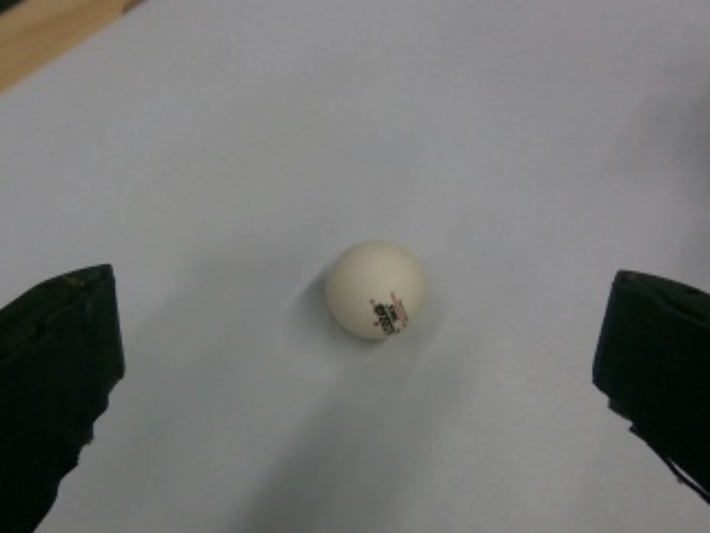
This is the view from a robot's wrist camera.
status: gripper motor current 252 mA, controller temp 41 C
### How far away does the ball at (376, 289) sit from the point where this was shot?
~0.181 metres

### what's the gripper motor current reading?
The gripper motor current is 252 mA.

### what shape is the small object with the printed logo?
Round, a sphere.

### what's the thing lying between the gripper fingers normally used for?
It's normally used for playing table tennis.

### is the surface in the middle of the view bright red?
No, the surface is a pale grey-white, not red.

